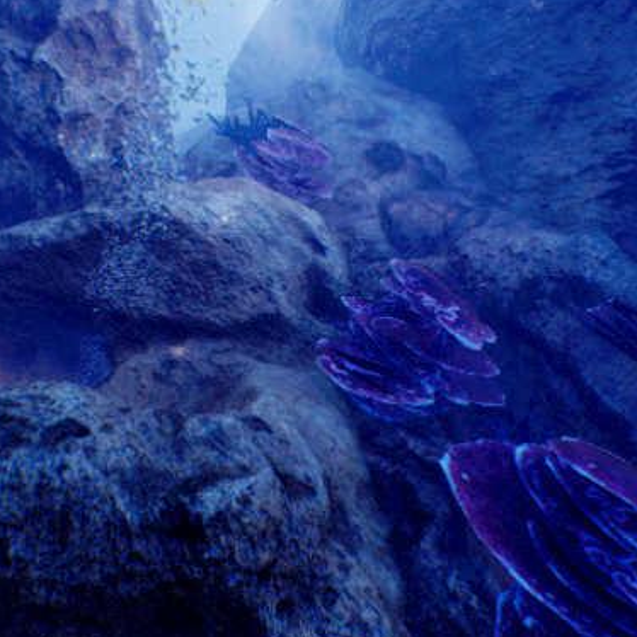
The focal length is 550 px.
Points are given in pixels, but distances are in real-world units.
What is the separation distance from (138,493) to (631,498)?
2.40 m

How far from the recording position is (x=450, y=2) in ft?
22.6

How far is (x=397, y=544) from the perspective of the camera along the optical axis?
3538mm

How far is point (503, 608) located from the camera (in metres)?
3.25

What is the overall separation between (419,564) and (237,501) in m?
1.67

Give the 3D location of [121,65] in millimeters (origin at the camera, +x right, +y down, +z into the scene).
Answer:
(-1943, -2504, 5238)

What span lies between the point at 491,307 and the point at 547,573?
2.71 metres

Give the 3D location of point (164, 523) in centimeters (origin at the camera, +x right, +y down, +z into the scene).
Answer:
(-62, 82, 223)

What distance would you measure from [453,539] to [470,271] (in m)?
2.66

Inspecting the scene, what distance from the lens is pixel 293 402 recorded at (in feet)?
11.5

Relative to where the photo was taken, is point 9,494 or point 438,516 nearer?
point 9,494

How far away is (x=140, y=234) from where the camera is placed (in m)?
4.22

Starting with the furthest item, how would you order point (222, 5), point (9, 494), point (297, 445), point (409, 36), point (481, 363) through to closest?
1. point (222, 5)
2. point (409, 36)
3. point (481, 363)
4. point (297, 445)
5. point (9, 494)

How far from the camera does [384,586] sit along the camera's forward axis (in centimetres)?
310

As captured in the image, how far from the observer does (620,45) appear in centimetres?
535

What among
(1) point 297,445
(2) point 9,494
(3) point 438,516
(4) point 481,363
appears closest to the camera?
(2) point 9,494

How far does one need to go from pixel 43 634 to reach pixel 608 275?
15.9 feet

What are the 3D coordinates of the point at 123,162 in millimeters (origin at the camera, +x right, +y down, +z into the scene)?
(-2107, -1692, 5780)

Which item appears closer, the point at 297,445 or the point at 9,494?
the point at 9,494

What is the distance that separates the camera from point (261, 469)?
251 centimetres

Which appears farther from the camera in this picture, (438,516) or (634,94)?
(634,94)

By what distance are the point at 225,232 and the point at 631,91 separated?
4.10m

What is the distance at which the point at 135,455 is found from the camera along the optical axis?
238 cm
